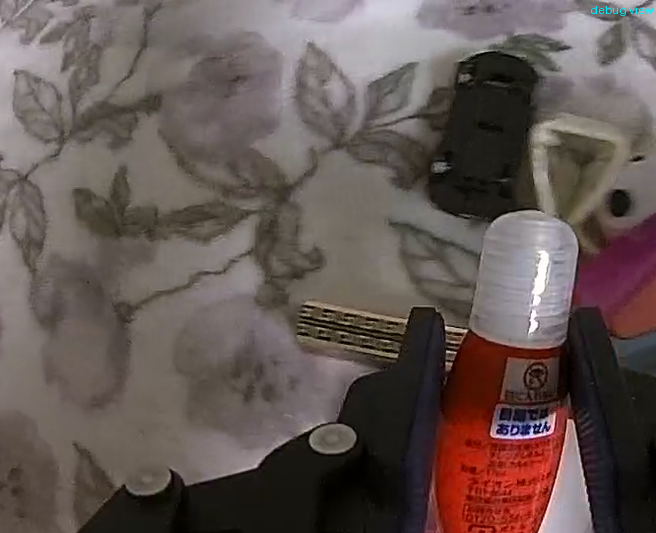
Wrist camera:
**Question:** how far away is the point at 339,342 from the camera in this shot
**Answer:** 20.4 centimeters from the camera.

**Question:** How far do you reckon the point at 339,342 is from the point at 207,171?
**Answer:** Estimated: 9.2 centimeters.

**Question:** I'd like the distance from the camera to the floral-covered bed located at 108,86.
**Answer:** Somewhere near 26.4 centimeters.

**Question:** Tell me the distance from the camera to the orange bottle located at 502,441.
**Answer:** I'd say 10.9 centimeters.

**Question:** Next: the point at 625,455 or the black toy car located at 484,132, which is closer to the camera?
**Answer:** Pretty sure it's the point at 625,455.

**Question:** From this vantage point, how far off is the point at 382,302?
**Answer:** Roughly 22.2 centimeters from the viewpoint.

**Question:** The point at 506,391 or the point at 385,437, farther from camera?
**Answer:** The point at 506,391, it's more distant.

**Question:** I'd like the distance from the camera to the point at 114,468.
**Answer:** That's 21.3 centimeters.

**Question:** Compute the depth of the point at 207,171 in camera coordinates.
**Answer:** About 24.5 centimeters from the camera.

